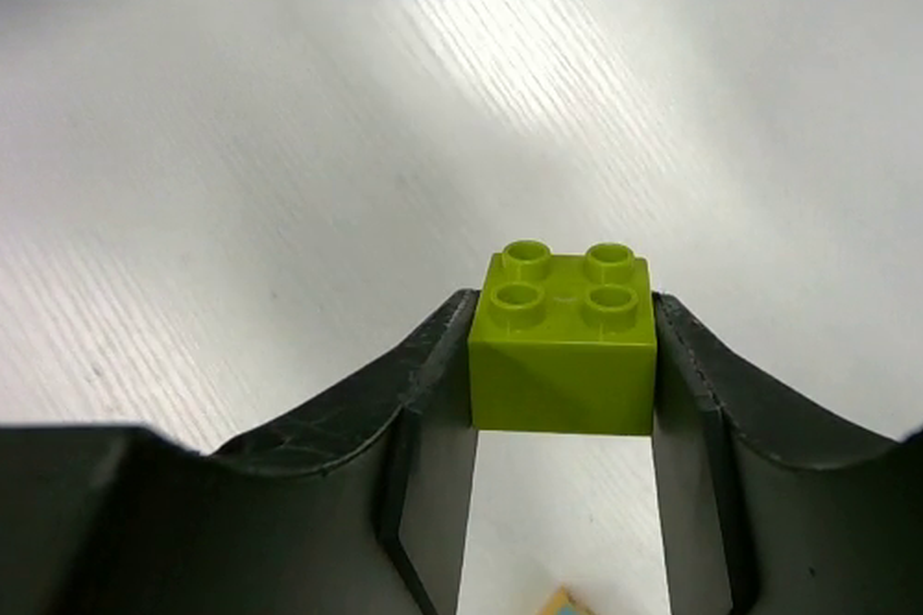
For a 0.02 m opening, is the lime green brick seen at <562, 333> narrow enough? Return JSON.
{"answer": false}
